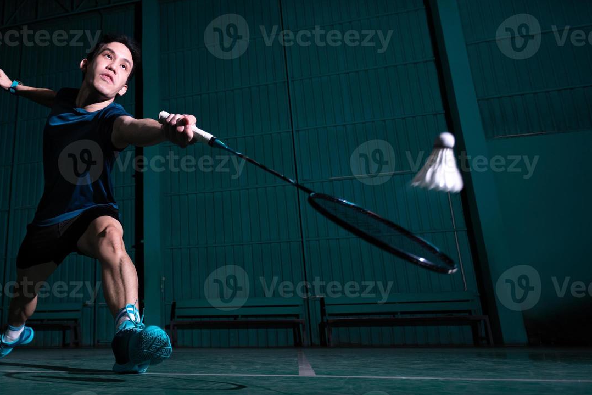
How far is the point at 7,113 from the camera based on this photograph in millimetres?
10625

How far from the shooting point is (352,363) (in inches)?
166

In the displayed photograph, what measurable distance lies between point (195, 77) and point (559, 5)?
7.77 metres

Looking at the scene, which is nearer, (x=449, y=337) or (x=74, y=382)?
(x=74, y=382)

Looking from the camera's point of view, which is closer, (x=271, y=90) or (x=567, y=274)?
(x=567, y=274)

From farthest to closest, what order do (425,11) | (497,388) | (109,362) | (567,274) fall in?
1. (425,11)
2. (567,274)
3. (109,362)
4. (497,388)

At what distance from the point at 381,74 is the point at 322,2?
2280mm

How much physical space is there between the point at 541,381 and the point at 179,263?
7693 mm

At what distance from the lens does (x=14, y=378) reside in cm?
268

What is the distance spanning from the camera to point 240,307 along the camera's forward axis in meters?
8.81

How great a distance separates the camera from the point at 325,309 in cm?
860

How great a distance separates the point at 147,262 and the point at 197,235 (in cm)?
117

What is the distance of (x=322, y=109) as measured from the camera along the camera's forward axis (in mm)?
9502

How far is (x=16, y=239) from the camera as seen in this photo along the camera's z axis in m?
9.75

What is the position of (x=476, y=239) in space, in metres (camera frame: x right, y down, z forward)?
(3.32, 0.77, 8.41)

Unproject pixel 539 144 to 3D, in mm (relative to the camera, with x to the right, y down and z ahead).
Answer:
(4434, -990, 8353)

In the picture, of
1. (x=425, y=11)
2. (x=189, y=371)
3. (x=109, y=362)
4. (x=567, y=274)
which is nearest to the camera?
(x=189, y=371)

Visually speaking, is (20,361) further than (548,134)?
No

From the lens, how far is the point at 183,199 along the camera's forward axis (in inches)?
374

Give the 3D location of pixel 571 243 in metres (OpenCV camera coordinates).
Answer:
(4.75, 0.78, 8.00)

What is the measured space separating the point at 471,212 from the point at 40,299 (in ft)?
30.6

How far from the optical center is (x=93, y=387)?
7.30 feet

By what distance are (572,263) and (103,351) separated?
26.0 ft
